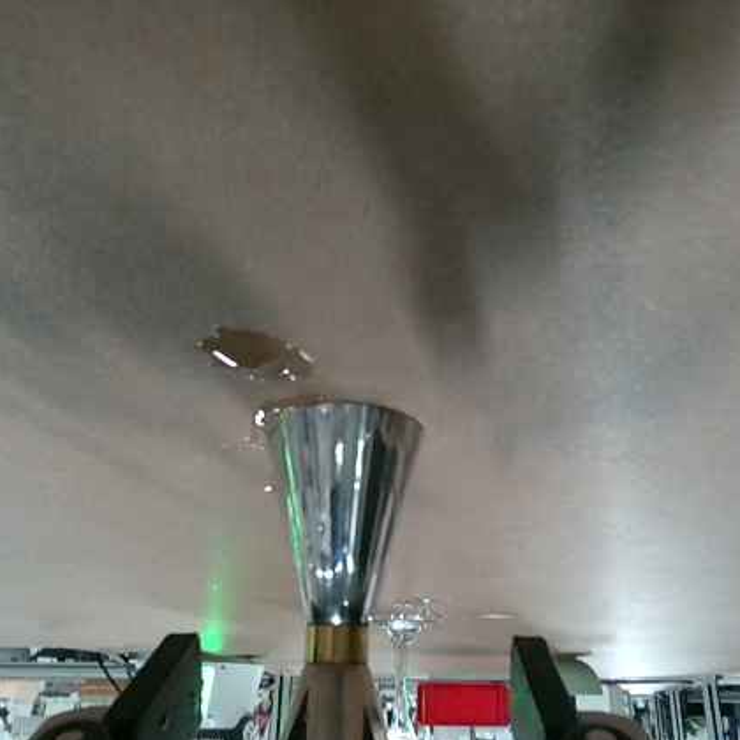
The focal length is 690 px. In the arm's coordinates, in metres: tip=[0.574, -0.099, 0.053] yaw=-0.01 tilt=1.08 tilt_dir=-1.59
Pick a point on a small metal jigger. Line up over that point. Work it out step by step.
Small metal jigger: at (342, 453)
Going straight down, the gripper lands at: (354, 621)
Gap right in the image ≈ -0.002 m
Gap up in the image ≈ 0.025 m
Image right, in the arm's axes = (cos(yaw), sin(yaw)) = (cos(-0.01), sin(-0.01)) = (1.000, -0.010)
Image up, in the arm's axes = (-sin(yaw), cos(yaw)) = (0.010, 1.000)
Move = gap right * image right + gap up * image up = -0.002 * (1.000, -0.010) + 0.025 * (0.010, 1.000) = (-0.002, 0.025) m
New position = tip + move = (0.574, -0.099) + (-0.002, 0.025) = (0.572, -0.074) m
Length of the move = sqrt((-0.002)^2 + 0.025^2) = 0.025 m
Lined up before moving (within 0.02 m)? 0.025 >= 0.02, so no
